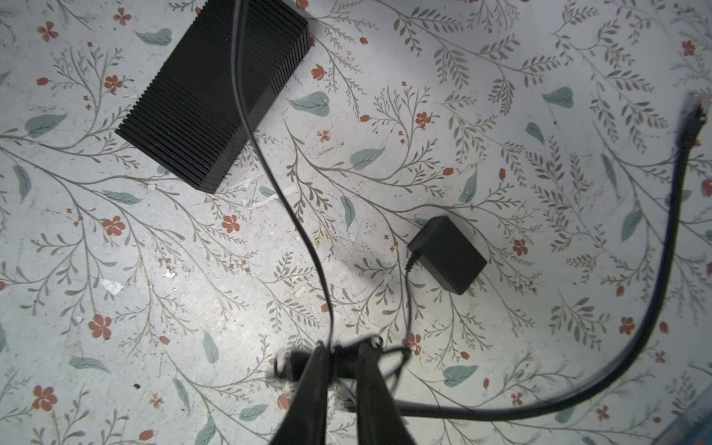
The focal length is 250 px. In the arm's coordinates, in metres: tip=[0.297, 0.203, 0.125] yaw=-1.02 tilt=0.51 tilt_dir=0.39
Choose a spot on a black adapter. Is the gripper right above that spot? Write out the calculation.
Black adapter: pixel (447, 254)
Going straight down, the gripper lands at: (328, 286)
Offset right in the picture ≈ 0.090 m
Offset up in the picture ≈ 0.027 m
Picture right, in the arm's axes = (cos(yaw), sin(yaw)) = (cos(-1.02), sin(-1.02)) = (0.523, -0.852)
Picture up, in the arm's axes = (-sin(yaw), cos(yaw)) = (0.852, 0.523)
Move = offset right × picture right + offset up × picture up = 0.090 × (0.523, -0.852) + 0.027 × (0.852, 0.523) = (0.070, -0.063) m
New position = tip + move = (0.297, 0.203) + (0.070, -0.063) = (0.367, 0.140) m
Length of the move = √(0.070² + (-0.063)²) = 0.094 m
Lined up (within 0.02 m)? 0.094 ≥ 0.02, so no
